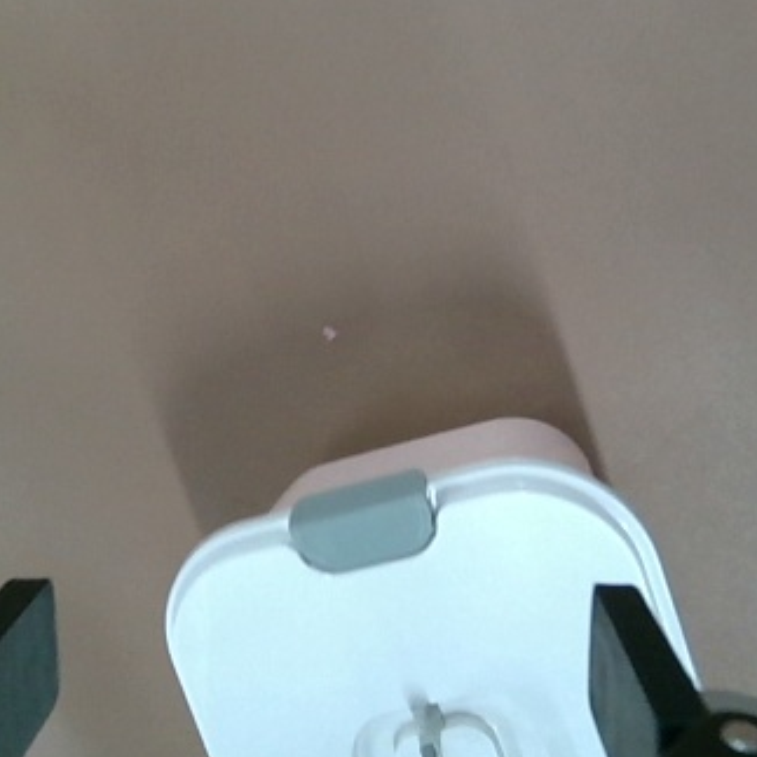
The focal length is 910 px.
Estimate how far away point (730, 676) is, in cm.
55.9
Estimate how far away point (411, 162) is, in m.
0.524
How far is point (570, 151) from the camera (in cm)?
50.9
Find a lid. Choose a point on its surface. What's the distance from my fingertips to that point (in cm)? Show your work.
Where the fingertips would meet: at (323, 632), depth ~ 16.4 cm
Lid: at (369, 690), depth ~ 42.6 cm
Forward = object depth - fingertip depth = 42.6 - 16.4 = 26.2 cm
Right of the fingertips ~ 0.5 cm
Down from the fingertips ~ 12.6 cm
Distance = sqrt(forward**2 + right**2 + down**2) = sqrt(26.2**2 + 0.5**2 + 12.6**2) = 29.1 cm
